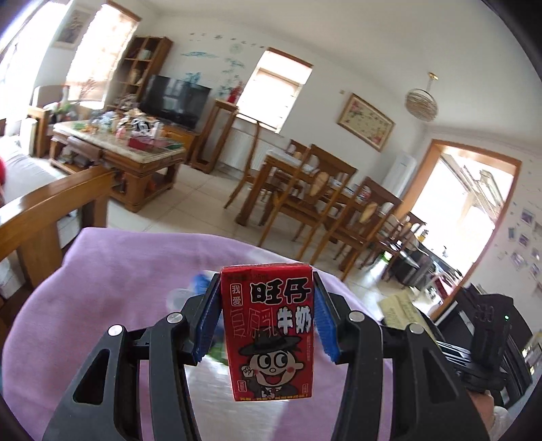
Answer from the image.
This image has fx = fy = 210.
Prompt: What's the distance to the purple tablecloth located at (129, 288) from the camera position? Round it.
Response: 0.2 metres.

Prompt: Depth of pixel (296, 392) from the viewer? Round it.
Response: 0.1 metres.

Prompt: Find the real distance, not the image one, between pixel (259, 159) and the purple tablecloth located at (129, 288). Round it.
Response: 3.3 metres.

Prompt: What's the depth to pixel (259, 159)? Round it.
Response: 3.3 metres.

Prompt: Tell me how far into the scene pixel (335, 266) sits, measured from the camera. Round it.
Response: 2.3 metres.

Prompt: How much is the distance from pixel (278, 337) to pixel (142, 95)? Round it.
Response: 4.1 metres.

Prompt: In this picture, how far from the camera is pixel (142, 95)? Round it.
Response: 2.6 metres.

